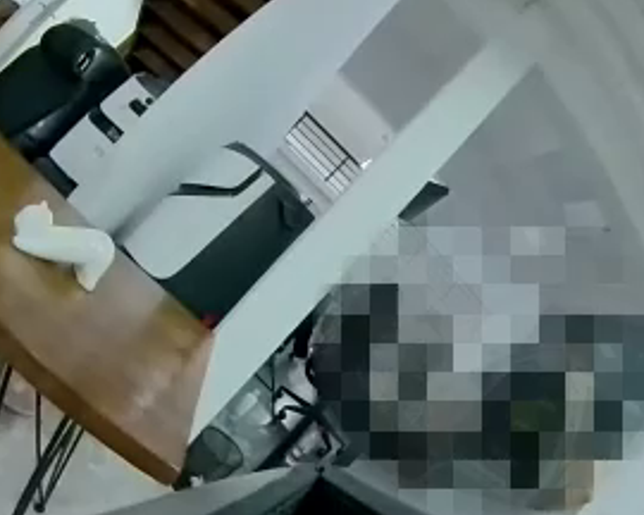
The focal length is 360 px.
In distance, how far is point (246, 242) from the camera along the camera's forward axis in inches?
69.05

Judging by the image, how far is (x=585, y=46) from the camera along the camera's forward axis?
1592 millimetres

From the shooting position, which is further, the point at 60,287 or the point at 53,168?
the point at 53,168

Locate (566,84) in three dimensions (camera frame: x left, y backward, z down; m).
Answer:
(-1.307, -1.668, -0.958)

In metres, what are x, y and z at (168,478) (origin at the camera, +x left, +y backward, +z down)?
(0.161, -0.315, 0.228)

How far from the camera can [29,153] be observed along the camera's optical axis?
1945 mm

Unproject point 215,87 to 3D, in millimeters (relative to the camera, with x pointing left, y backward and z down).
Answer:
(521, -1695, -860)

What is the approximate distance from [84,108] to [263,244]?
1671mm

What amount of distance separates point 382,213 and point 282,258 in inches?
17.12

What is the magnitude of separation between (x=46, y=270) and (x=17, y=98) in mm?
998

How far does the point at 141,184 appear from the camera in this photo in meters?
1.700

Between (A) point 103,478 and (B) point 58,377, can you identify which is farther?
(A) point 103,478

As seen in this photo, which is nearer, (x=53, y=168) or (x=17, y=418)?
(x=17, y=418)

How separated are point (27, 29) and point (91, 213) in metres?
2.573

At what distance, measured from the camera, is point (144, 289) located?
0.766 meters

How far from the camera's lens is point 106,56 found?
2141mm

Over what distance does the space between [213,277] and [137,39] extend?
285.8 centimetres

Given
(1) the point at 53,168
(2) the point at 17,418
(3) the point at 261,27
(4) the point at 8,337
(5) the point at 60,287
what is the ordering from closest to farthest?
(4) the point at 8,337 < (5) the point at 60,287 < (2) the point at 17,418 < (3) the point at 261,27 < (1) the point at 53,168

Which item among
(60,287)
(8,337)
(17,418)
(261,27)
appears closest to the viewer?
(8,337)

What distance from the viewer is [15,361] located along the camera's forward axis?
0.282 m

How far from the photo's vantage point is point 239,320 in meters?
1.313

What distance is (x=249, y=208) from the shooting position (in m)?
1.770

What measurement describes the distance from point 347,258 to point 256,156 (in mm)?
821
